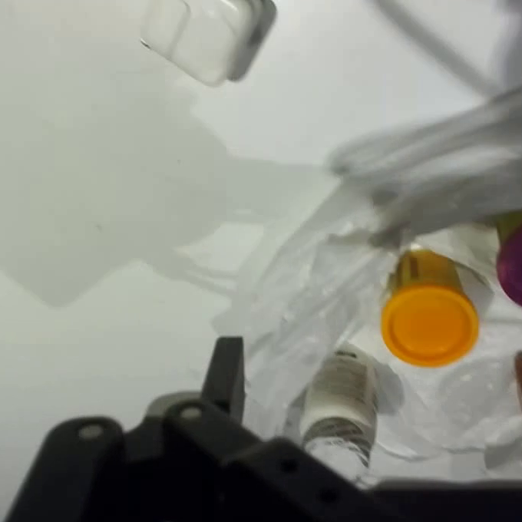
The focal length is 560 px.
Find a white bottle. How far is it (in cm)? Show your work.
Position in the image: (337, 424)
Edges: (305, 402), (375, 418)
Span in pixels = √((375 - 305)² + (418 - 402)²) = 72 px
Actual span ≈ 4.2 cm
Distance = focal length × actual span / span in pixels = 560 × 4.2 / 72 = 32.7 cm
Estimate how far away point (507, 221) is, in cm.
28.1
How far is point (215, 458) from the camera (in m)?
0.10
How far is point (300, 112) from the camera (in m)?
0.30
